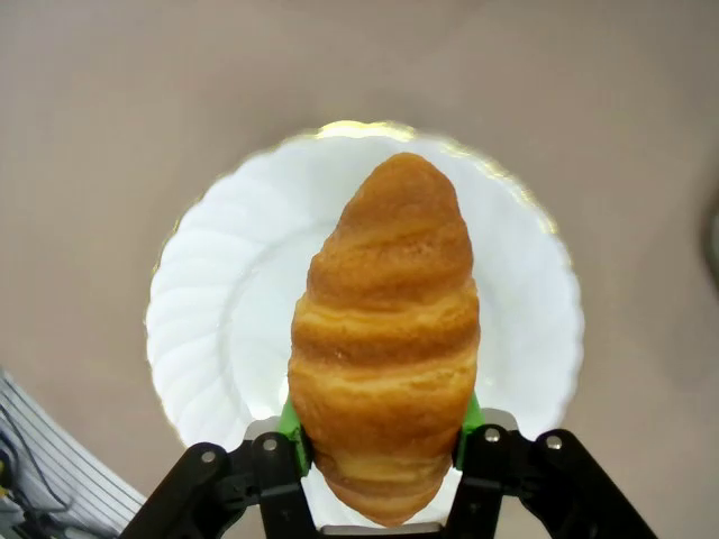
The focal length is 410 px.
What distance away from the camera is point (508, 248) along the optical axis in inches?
6.78

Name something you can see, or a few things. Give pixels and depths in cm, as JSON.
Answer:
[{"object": "round white plate", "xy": [203, 326], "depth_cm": 19.0}]

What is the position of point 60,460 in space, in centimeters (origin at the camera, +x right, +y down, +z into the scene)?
(-42.7, 26.1, 41.9)

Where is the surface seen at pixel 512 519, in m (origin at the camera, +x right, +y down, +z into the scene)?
(0.106, 0.168, 0.232)

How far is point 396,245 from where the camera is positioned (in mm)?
102

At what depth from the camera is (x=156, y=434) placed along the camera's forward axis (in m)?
0.222

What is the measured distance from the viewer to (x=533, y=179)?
175 millimetres

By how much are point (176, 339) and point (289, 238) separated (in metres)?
0.080

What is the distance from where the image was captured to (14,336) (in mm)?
211

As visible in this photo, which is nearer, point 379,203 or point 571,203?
point 379,203

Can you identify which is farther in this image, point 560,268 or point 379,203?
point 560,268

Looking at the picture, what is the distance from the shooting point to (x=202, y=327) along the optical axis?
0.624ft

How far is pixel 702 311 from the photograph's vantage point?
0.189m

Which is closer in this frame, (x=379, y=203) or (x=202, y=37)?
(x=379, y=203)

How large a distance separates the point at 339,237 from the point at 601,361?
179 millimetres

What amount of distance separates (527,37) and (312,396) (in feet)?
0.586

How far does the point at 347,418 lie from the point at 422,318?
0.033 m

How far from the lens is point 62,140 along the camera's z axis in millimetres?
175
